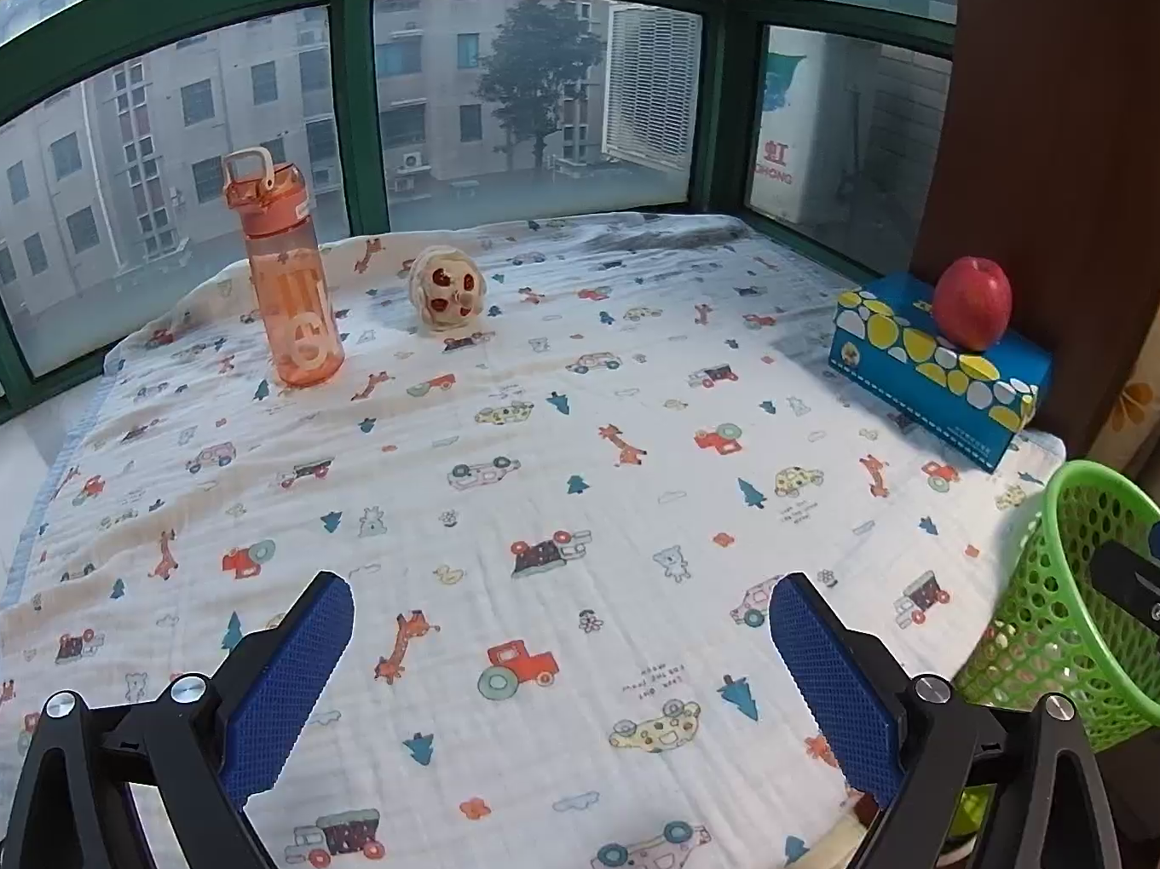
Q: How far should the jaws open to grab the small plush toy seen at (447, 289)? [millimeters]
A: 76 mm
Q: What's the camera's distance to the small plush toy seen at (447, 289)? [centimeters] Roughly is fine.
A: 51 cm
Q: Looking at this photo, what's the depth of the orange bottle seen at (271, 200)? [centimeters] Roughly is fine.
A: 36 cm
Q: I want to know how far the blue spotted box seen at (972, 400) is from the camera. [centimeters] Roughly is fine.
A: 36 cm
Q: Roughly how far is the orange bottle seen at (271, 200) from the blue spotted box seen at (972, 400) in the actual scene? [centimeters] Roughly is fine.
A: 63 cm
